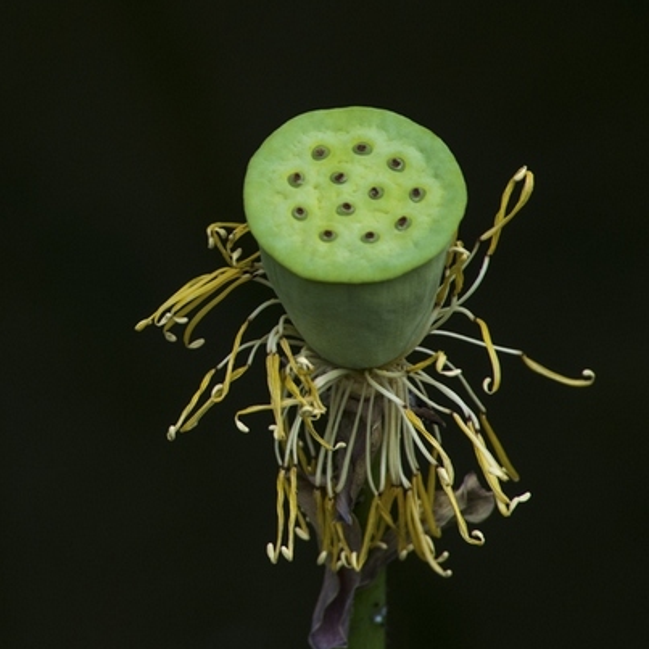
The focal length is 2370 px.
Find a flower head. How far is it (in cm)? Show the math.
Location: (359, 342)
Edges: (338, 110), (345, 643)
Size in the image = √((345 − 338)² + (643 − 110)²) = 533 px
Physical size ≈ 9.7 cm
Distance from the camera = focal length × physical size ÷ size in the image = 2370 × 9.7 ÷ 533 = 43.1 cm
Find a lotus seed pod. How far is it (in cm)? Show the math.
Location: (356, 229)
Edges: (343, 111), (369, 364)
Size in the image = √((369 − 343)² + (364 − 111)²) = 254 px
Physical size ≈ 4.3 cm
Distance from the camera = focal length × physical size ÷ size in the image = 2370 × 4.3 ÷ 254 = 40.1 cm
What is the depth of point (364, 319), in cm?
40.7
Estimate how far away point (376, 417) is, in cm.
44.1
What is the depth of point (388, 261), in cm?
39.2
